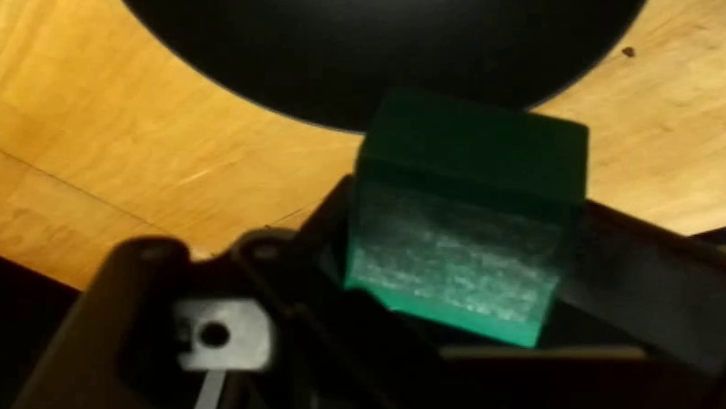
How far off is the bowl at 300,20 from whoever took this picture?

27.9 centimetres

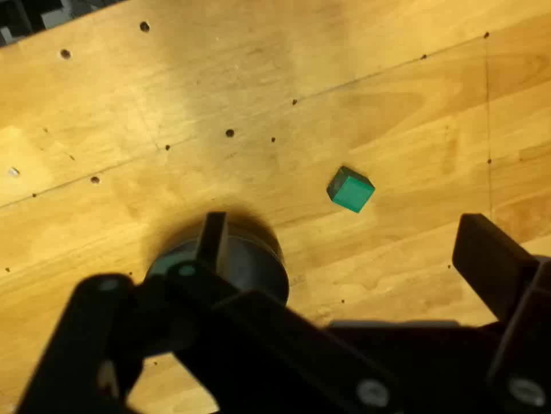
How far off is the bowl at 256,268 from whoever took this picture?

50.3 centimetres

